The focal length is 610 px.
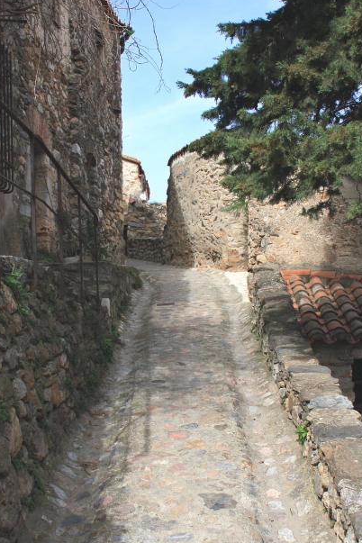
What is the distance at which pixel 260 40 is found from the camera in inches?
287

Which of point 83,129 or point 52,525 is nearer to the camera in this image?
point 52,525

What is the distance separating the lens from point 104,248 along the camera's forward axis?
11792 millimetres

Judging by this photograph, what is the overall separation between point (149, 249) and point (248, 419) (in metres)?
15.8

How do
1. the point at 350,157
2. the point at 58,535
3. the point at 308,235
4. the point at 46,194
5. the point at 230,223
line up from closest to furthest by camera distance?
the point at 58,535 < the point at 350,157 < the point at 46,194 < the point at 308,235 < the point at 230,223

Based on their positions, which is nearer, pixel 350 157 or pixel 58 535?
pixel 58 535

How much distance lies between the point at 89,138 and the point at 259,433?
304 inches

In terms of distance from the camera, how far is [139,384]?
697cm

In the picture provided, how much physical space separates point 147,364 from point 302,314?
2108 mm

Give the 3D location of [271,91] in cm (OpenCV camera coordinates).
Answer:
(106, -211, 717)

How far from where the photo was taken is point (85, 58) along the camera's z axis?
1116cm

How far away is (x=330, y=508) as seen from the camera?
4210 millimetres

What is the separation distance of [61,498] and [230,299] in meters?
7.33

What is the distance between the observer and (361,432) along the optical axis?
4648 mm

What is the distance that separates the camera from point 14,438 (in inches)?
158

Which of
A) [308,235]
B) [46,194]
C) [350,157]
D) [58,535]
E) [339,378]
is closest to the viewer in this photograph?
[58,535]

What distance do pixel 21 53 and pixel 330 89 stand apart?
4583 mm

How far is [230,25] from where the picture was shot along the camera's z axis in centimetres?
754

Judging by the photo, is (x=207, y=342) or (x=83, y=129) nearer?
(x=207, y=342)

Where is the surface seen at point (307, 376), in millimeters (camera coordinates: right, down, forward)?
(1208, 1008, 5751)

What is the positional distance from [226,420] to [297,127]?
3.12m

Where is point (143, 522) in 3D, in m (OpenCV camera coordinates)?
(-0.27, 1.81, 4.30)

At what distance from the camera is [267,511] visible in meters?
4.62
